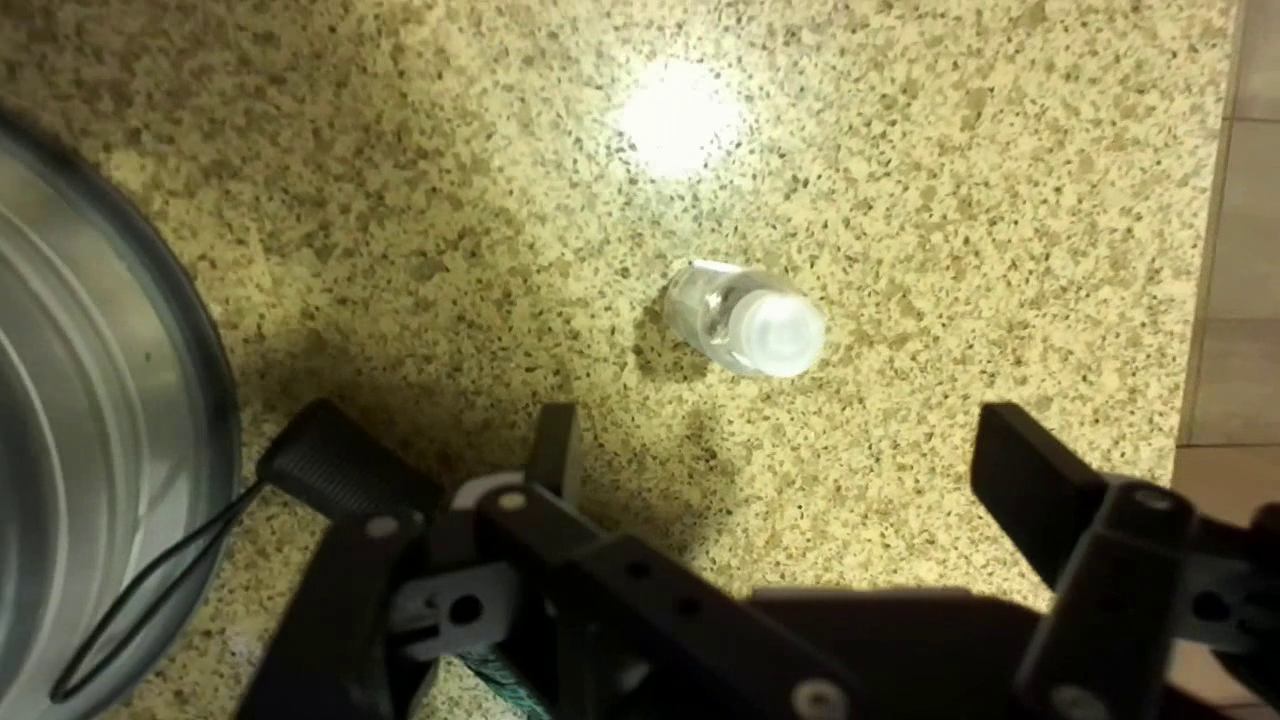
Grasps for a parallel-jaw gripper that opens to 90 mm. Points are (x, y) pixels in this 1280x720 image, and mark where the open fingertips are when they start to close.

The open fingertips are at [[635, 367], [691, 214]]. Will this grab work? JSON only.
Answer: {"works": false, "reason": "misses"}

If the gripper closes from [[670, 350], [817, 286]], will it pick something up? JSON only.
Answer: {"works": true}

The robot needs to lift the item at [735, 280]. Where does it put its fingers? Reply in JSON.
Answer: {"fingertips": [[715, 394], [770, 245]]}

